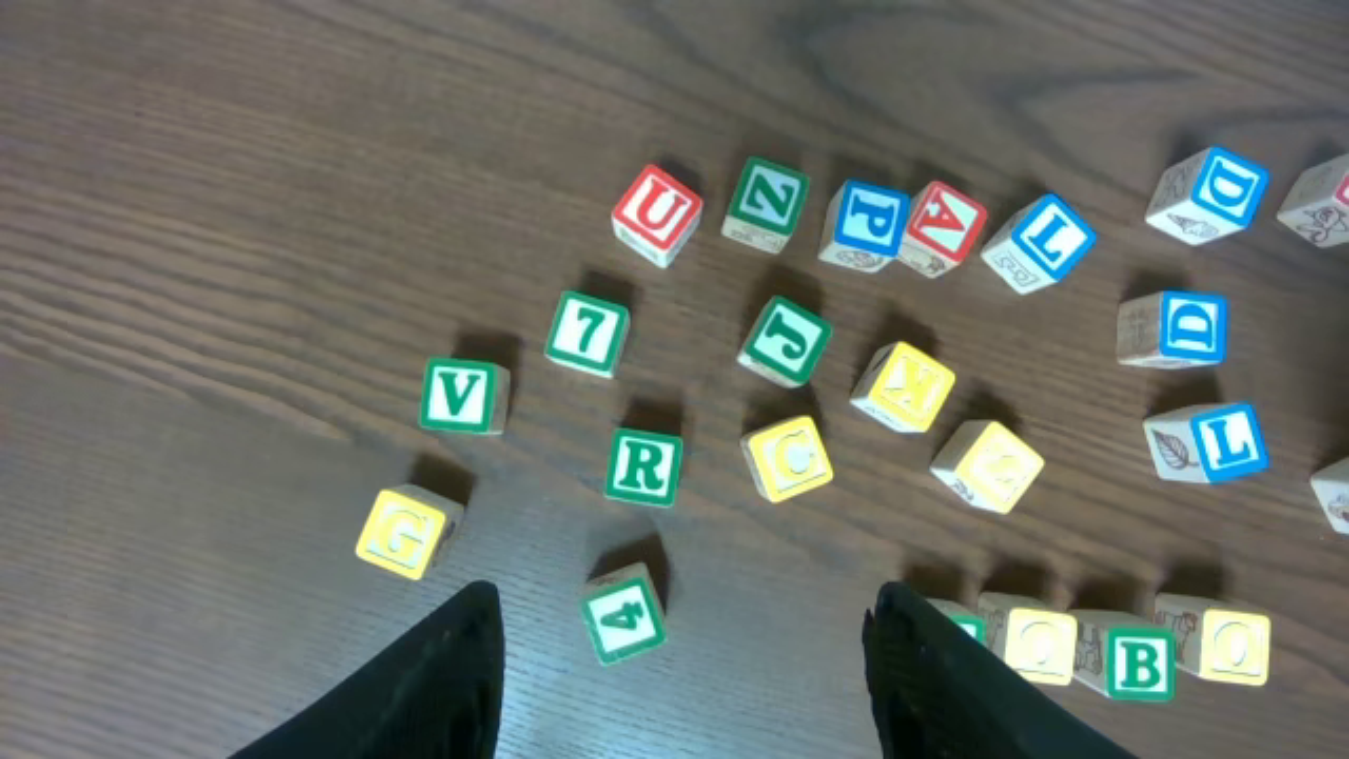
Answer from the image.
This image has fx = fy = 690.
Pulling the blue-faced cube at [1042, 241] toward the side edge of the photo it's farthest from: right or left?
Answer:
left
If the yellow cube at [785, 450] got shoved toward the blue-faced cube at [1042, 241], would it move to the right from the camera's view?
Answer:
yes
